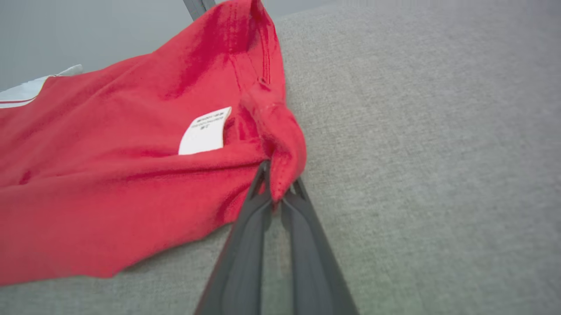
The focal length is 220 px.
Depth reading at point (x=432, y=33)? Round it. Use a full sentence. Seen from the camera, point (x=432, y=33) lies at a depth of 18 cm.
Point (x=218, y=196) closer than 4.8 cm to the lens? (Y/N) N
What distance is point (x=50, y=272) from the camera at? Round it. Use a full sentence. Relative to the camera, point (x=50, y=272) sits at a depth of 11 cm.
